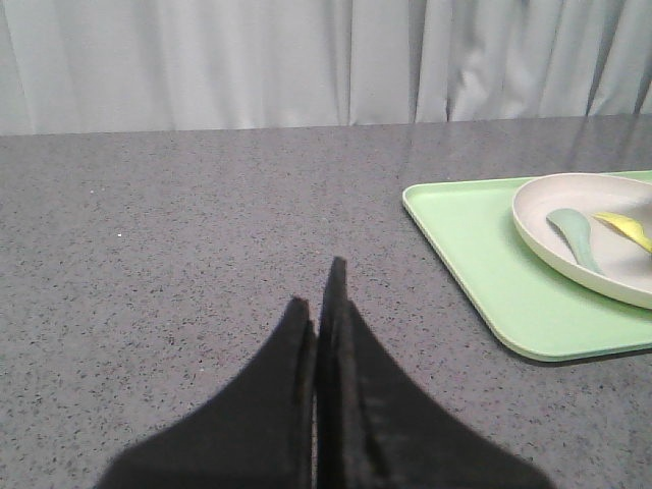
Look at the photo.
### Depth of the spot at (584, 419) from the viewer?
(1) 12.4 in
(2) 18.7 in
1

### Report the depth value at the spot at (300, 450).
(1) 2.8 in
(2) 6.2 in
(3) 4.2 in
1

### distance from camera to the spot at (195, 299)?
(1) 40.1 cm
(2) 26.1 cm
1

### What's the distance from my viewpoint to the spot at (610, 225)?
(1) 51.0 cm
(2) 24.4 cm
1

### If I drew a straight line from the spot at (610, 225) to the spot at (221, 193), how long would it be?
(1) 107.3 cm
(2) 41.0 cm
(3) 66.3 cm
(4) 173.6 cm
2

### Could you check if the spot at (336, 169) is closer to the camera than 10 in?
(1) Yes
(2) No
2

